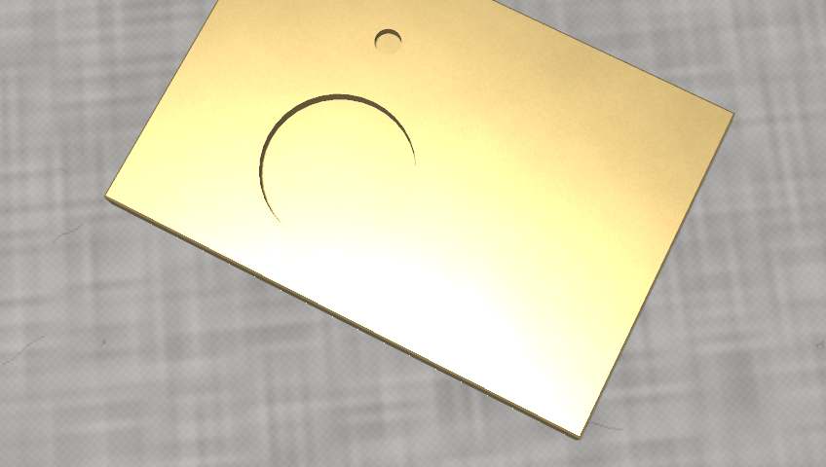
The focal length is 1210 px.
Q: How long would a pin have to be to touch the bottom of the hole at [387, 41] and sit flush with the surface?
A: 0.003 m
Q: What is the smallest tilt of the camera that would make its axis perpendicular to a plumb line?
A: 78°
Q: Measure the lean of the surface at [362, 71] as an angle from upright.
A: 90°
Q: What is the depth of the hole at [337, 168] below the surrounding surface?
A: 0.004 m
